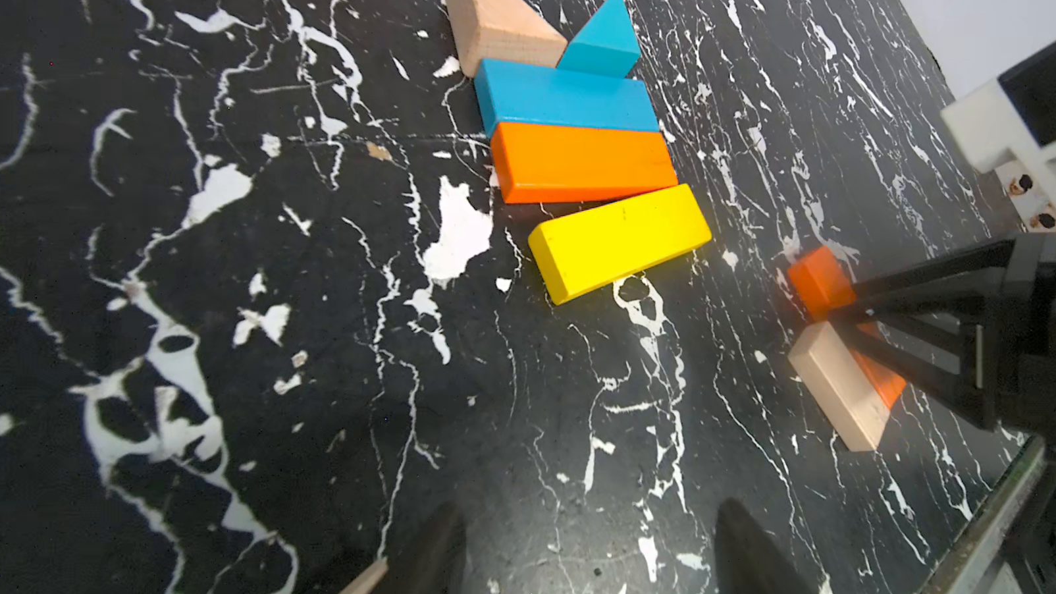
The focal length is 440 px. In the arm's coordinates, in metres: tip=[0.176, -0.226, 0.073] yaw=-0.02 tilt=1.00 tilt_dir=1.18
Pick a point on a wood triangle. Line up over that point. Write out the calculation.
Wood triangle: at (498, 27)
Spot straight below the gripper: (496, 513)
Gap right in the image ≈ -0.025 m
Gap up in the image ≈ 0.166 m
Image right, in the arm's axes = (cos(yaw), sin(yaw)) = (cos(-0.02), sin(-0.02)) = (1.000, -0.020)
Image up, in the arm's axes = (-sin(yaw), cos(yaw)) = (0.020, 1.000)
Move = gap right · image right + gap up · image up = -0.025 · (1.000, -0.020) + 0.166 · (0.020, 1.000) = (-0.022, 0.167) m
Target = tip + move = (0.176, -0.226) + (-0.022, 0.167) = (0.154, -0.059) m
Length of the move = √((-0.022)² + 0.167²) = 0.168 m
Lined up already (within 0.02 m)? 0.168 ≥ 0.02, so no
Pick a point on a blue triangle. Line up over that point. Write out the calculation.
Blue triangle: at (604, 52)
Spot straight below the gripper: (496, 513)
Gap right in the image ≈ 0.023 m
Gap up in the image ≈ 0.181 m
Image right, in the arm's axes = (cos(yaw), sin(yaw)) = (cos(-0.02), sin(-0.02)) = (1.000, -0.020)
Image up, in the arm's axes = (-sin(yaw), cos(yaw)) = (0.020, 1.000)
Move = gap right · image right + gap up · image up = 0.023 · (1.000, -0.020) + 0.181 · (0.020, 1.000) = (0.027, 0.181) m
Target = tip + move = (0.176, -0.226) + (0.027, 0.181) = (0.203, -0.045) m
Length of the move = √(0.027² + 0.181²) = 0.183 m
Lined up already (within 0.02 m)? 0.183 ≥ 0.02, so no
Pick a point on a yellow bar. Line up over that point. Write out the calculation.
Yellow bar: at (590, 247)
Spot straight below the gripper: (496, 513)
Gap right in the image ≈ 0.025 m
Gap up in the image ≈ 0.092 m
Image right, in the arm's axes = (cos(yaw), sin(yaw)) = (cos(-0.02), sin(-0.02)) = (1.000, -0.020)
Image up, in the arm's axes = (-sin(yaw), cos(yaw)) = (0.020, 1.000)
Move = gap right · image right + gap up · image up = 0.025 · (1.000, -0.020) + 0.092 · (0.020, 1.000) = (0.027, 0.091) m
Target = tip + move = (0.176, -0.226) + (0.027, 0.091) = (0.203, -0.135) m
Length of the move = √(0.027² + 0.091²) = 0.095 m
Lined up already (within 0.02 m)? 0.095 ≥ 0.02, so no
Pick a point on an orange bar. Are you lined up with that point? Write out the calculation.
Orange bar: at (555, 164)
Spot straight below the gripper: (496, 513)
Gap right in the image ≈ 0.009 m
Gap up in the image ≈ 0.124 m
Image right, in the arm's axes = (cos(yaw), sin(yaw)) = (cos(-0.02), sin(-0.02)) = (1.000, -0.020)
Image up, in the arm's axes = (-sin(yaw), cos(yaw)) = (0.020, 1.000)
Move = gap right · image right + gap up · image up = 0.009 · (1.000, -0.020) + 0.124 · (0.020, 1.000) = (0.011, 0.124) m
Target = tip + move = (0.176, -0.226) + (0.011, 0.124) = (0.187, -0.102) m
Length of the move = √(0.011² + 0.124²) = 0.124 m
Lined up (within 0.02 m)? 0.124 ≥ 0.02, so no
